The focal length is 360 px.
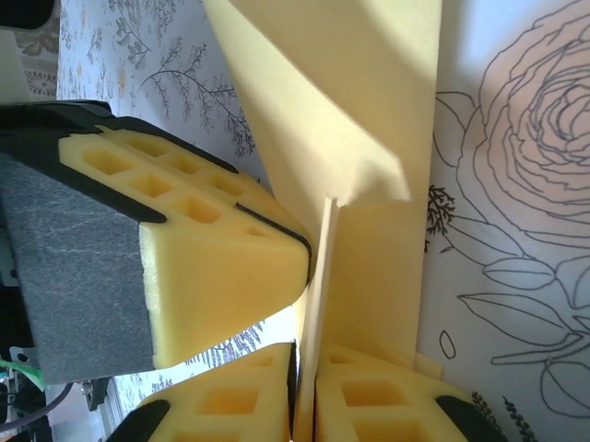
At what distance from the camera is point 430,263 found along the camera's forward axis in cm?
7.5

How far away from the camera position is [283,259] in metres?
0.084

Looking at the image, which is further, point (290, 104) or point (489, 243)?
point (290, 104)

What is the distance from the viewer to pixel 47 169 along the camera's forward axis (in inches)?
2.66

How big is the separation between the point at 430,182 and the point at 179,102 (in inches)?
5.24

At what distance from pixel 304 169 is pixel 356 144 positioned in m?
0.017

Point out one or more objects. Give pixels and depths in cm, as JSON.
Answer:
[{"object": "paper", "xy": [369, 110], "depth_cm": 7.9}]

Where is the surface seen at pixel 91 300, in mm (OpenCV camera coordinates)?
(-43, 17, 75)

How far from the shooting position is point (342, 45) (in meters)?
0.083

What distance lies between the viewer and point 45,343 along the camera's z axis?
0.267 feet

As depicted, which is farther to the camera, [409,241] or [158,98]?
[158,98]

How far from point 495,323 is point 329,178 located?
4.5cm

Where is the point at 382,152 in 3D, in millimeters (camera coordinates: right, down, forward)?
(18, -14, 76)

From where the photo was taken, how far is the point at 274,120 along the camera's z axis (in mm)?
95

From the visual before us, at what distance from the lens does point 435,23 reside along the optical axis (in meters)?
0.070

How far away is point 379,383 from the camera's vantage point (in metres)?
0.070

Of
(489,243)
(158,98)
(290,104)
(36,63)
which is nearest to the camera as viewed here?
(489,243)

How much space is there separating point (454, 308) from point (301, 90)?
60 millimetres
